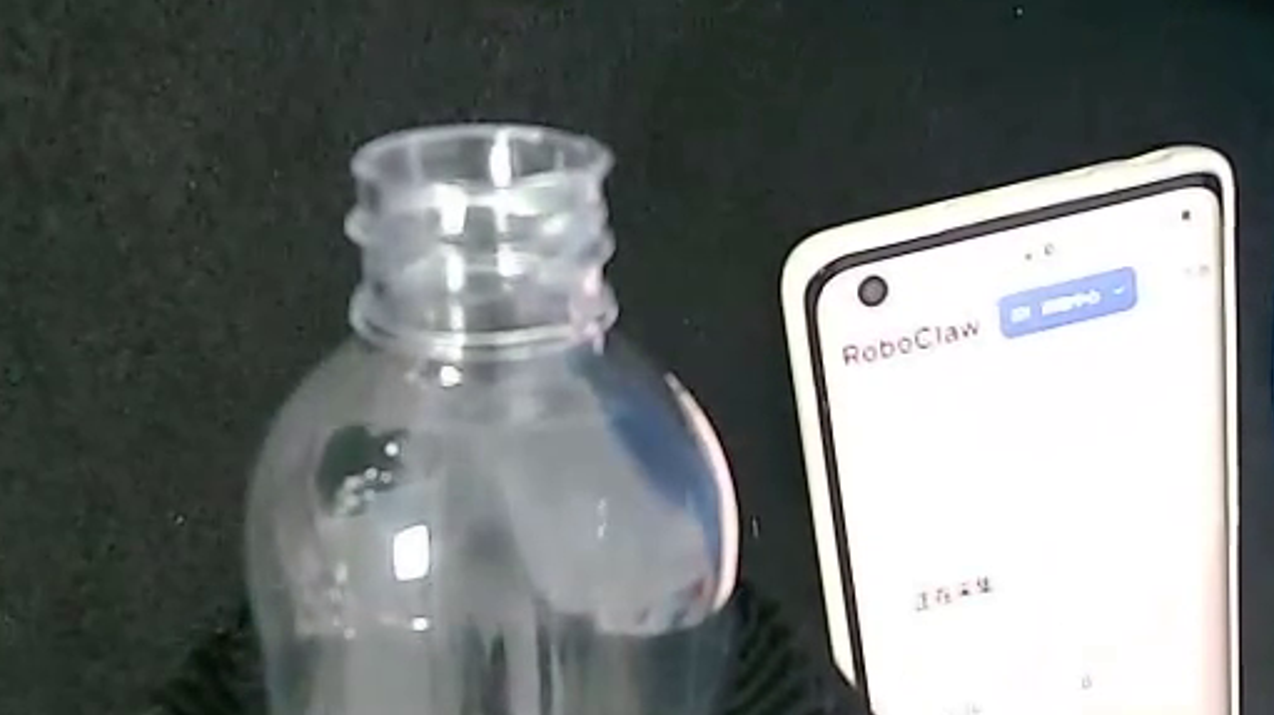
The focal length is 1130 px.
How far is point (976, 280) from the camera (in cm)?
18.7
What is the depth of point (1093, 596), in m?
0.208
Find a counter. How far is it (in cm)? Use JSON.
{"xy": [16, 245], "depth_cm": 17.4}
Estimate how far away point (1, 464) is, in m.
0.183
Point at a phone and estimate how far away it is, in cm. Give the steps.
Pixel: (1028, 591)
Opposite edges: (826, 610), (1236, 554)
Span in pixels = sqrt((1236 - 826)**2 + (610 - 554)**2) = 414 px
Actual span ~ 7.7 cm
Depth = focal length * actual span / span in pixels = 1130 * 7.7 / 414 = 21.0 cm
